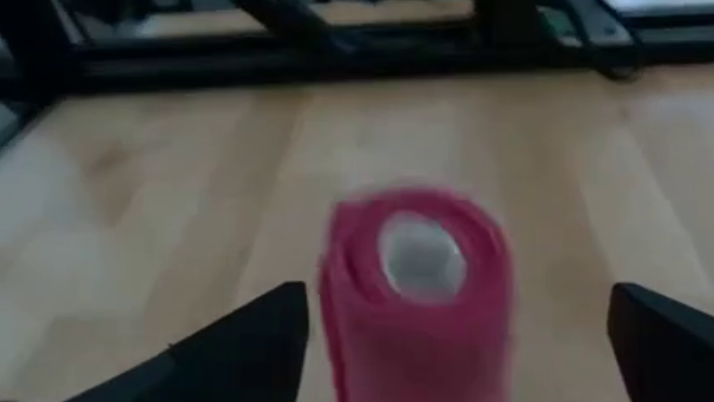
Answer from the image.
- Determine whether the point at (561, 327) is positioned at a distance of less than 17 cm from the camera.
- No
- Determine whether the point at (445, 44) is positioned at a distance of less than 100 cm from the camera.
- Yes
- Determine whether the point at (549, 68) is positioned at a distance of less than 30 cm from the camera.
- No
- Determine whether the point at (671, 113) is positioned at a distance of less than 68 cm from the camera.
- Yes
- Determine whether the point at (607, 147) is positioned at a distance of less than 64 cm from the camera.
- Yes
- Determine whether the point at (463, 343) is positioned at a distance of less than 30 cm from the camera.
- Yes
